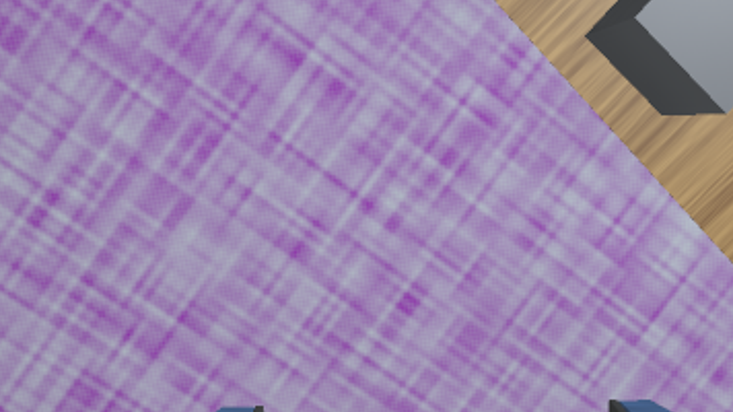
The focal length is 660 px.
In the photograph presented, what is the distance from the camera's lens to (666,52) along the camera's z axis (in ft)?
0.645

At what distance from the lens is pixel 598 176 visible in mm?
242

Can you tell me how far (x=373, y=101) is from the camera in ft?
0.774

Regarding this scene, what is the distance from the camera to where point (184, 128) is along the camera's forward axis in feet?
0.771

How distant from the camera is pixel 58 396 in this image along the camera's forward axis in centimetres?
24.5

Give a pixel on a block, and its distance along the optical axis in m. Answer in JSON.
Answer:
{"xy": [705, 21], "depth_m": 0.195}

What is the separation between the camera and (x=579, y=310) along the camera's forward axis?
0.813ft

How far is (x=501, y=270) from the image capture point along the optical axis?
9.65 inches

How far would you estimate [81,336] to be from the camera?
24.3cm
